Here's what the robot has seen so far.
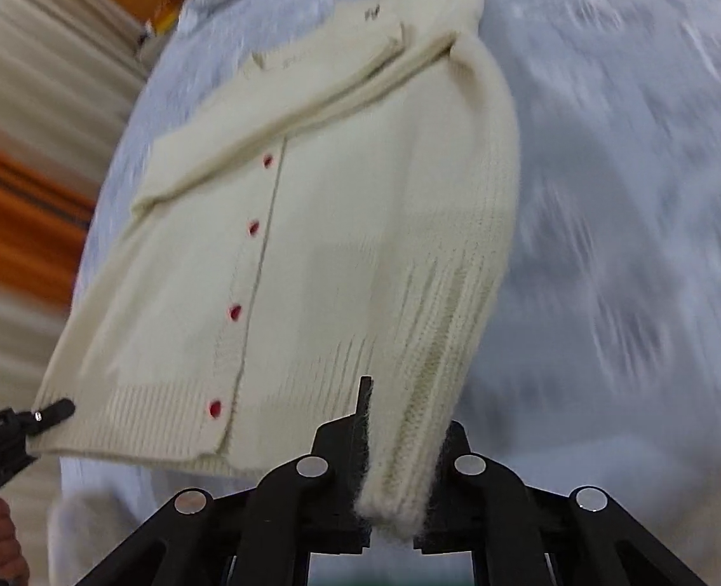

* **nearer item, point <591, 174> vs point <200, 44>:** point <591, 174>
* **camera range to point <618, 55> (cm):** 22.2
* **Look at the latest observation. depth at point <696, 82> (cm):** 18.1
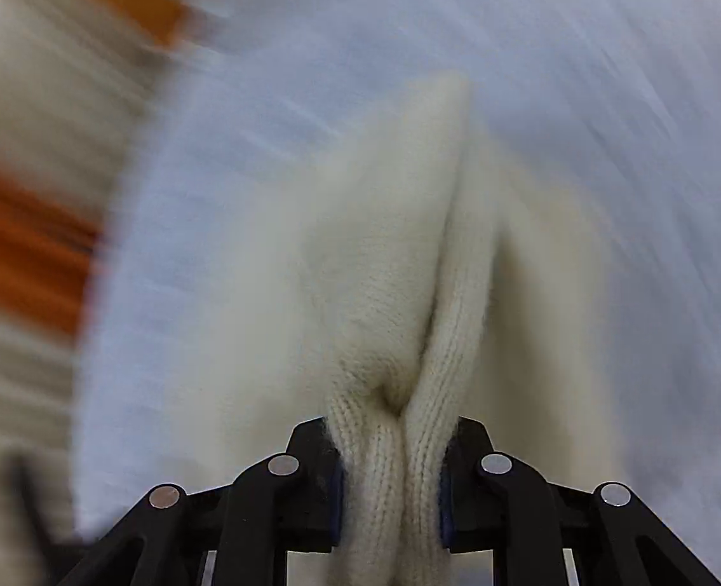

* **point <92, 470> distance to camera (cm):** 54.1
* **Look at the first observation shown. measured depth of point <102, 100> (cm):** 142.2
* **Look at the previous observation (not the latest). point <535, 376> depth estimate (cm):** 19.8
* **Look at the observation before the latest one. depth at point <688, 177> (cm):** 17.5
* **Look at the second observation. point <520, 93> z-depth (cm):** 27.8
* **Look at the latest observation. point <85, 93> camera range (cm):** 130.1
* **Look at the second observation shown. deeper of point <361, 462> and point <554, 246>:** point <554, 246>
